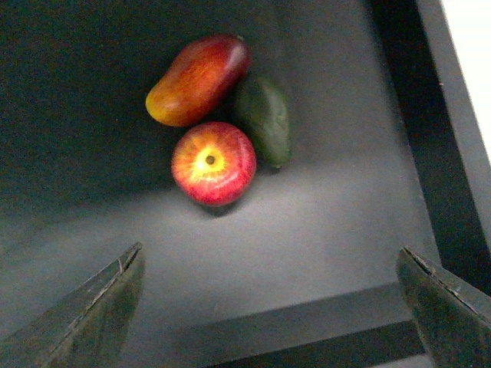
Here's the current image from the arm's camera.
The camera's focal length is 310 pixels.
1. The orange-red mango-like fruit seen at [198, 79] moves left: farther from gripper?
Yes
2. which way to slide the apple so it lines up with the gripper, left or right in the photo?
Right
3. Vertically in the image, from the orange-red mango-like fruit seen at [198, 79] to the apple: up or down?
Down
4. Is the dark green fruit seen at [262, 118] within 0.035 metres of where the gripper's forward line would pass?
Yes
